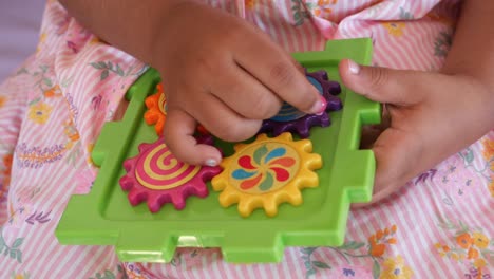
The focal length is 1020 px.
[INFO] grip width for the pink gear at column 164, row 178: 4.7 cm
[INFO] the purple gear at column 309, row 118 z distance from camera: 50.1 cm
